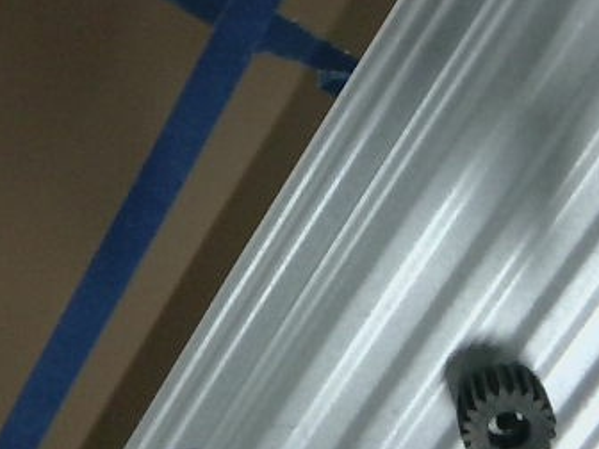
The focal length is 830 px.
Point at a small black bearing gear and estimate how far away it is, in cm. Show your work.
Location: (505, 417)
Edges: (461, 431), (547, 402)
Span in pixels = √((547 - 461)² + (431 - 402)²) = 91 px
Real span ≈ 2.0 cm
Depth = focal length × real span / span in pixels = 830 × 2.0 / 91 = 18.2 cm
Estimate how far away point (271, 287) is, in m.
0.189
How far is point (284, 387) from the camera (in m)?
0.195
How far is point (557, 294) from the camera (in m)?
0.190
